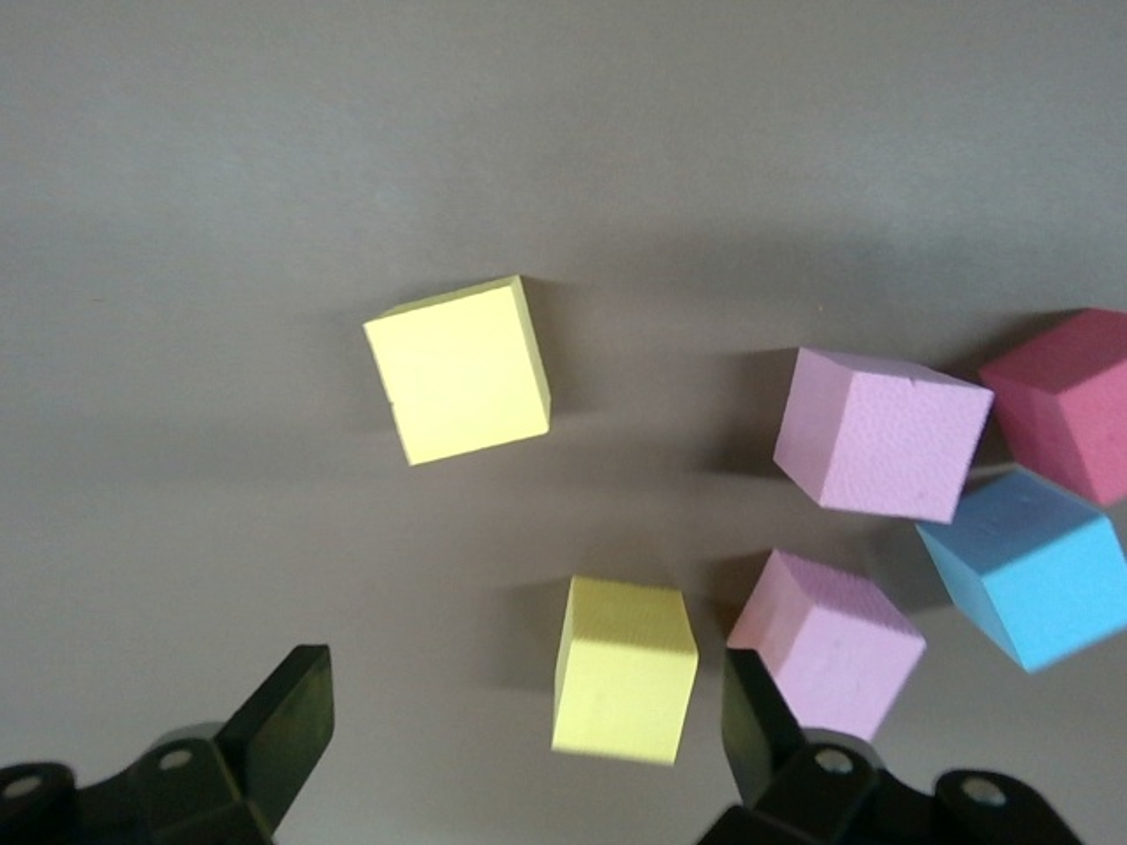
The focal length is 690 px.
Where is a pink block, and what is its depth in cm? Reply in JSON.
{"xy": [839, 650], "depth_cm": 32.0}
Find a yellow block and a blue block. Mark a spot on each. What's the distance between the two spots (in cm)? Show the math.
Yellow block: pixel (455, 352), depth ≈ 27.6 cm
Blue block: pixel (1031, 562), depth ≈ 30.7 cm
Gap in the image plane ≈ 27.1 cm
Depth gap = 30.7 − 27.6 = 3.1 cm
Distance = √(gap in the image plane² + depth gap²) = √(27.1² + 3.1²) = 27.3 cm
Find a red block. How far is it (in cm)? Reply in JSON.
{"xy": [1059, 388], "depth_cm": 29.2}
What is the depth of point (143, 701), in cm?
39.0
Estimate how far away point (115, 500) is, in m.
0.355
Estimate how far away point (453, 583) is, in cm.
37.3
